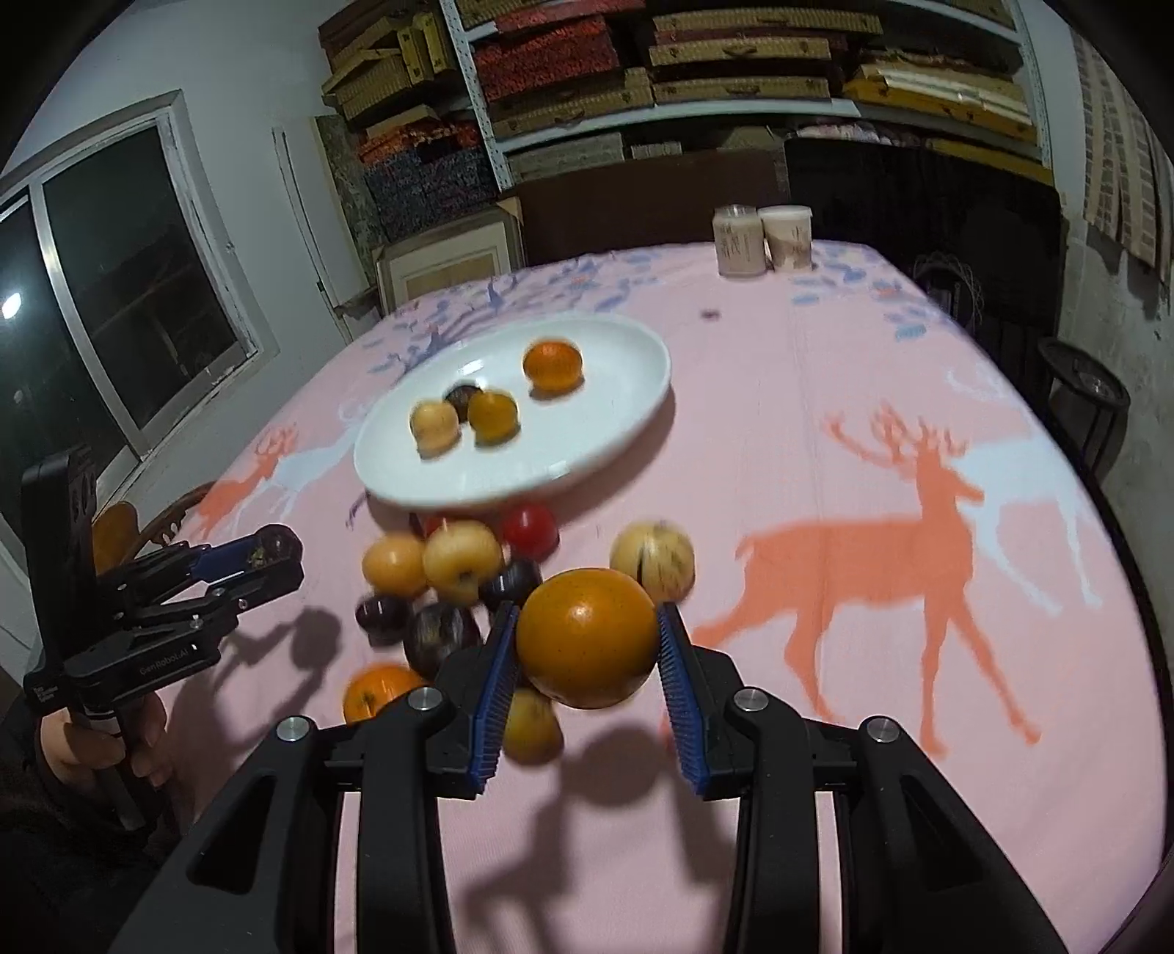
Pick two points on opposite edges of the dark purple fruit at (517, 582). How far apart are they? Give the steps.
Actual size ≈ 3.3 cm
Endpoints: (486, 607), (538, 566)
Apparent size = √((538 − 486)² + (607 − 566)²) = 66 px
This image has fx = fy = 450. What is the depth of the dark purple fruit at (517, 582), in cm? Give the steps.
Depth = focal length × actual size ÷ apparent size = 450 × 3.3 ÷ 66 = 22.5 cm
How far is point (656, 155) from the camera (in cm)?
108.6
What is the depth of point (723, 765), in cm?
6.1
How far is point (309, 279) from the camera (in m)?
1.269
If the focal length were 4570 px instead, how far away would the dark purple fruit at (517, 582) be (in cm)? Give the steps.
Depth = focal length × actual size ÷ apparent size = 4570 × 3.3 ÷ 66 = 228.5 cm
